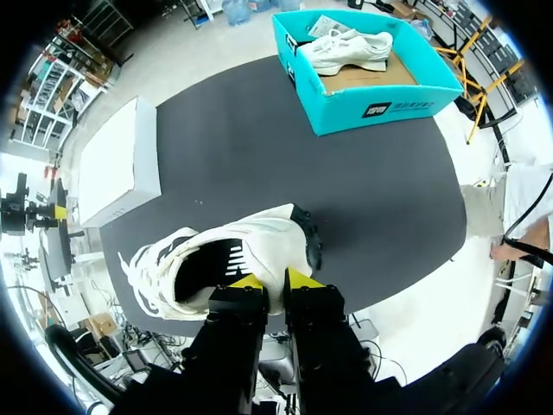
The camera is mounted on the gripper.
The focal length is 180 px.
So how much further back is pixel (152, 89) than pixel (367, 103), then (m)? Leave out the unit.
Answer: 1.097
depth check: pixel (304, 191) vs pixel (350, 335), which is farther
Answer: pixel (304, 191)
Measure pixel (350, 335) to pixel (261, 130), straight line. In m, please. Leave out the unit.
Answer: 0.402
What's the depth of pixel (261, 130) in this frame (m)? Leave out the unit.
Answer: 0.388
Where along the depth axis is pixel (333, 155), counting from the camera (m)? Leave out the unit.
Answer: 0.370
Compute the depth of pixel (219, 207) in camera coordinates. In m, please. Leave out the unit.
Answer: 0.388
